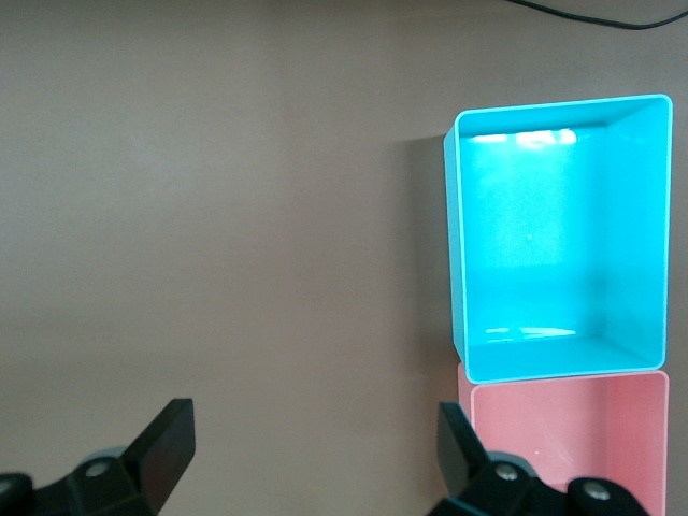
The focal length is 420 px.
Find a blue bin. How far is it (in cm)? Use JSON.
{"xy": [557, 187], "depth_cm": 56.4}
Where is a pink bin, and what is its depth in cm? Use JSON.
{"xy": [598, 425], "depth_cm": 61.0}
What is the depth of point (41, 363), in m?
0.602
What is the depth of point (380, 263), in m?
0.580
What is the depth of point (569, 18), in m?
0.534
